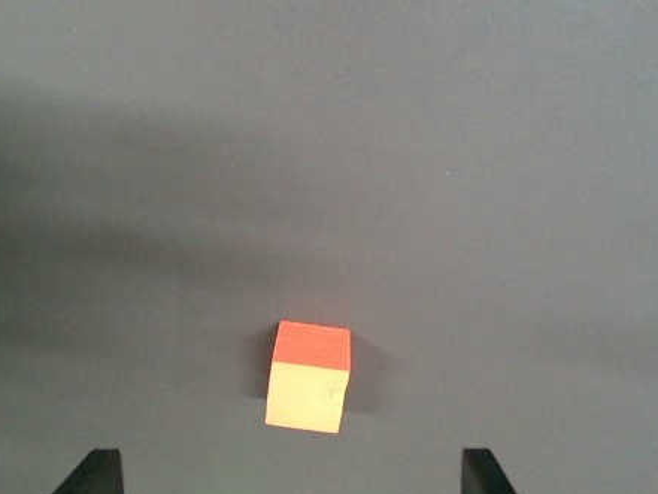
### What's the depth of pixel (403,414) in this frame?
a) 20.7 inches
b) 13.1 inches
a

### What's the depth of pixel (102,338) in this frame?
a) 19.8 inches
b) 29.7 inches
a

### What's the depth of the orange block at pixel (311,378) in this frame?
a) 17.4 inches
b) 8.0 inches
a

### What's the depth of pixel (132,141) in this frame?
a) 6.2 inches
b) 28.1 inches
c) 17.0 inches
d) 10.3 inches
c

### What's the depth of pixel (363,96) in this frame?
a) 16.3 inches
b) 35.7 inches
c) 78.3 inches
a

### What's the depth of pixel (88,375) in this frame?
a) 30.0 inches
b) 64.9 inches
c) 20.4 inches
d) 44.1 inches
c

